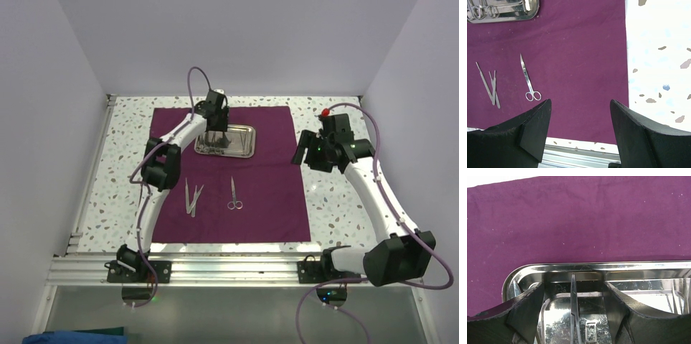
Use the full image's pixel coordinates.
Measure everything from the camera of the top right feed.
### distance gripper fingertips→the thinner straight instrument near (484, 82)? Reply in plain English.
About 16.6in from the thinner straight instrument near (484, 82).

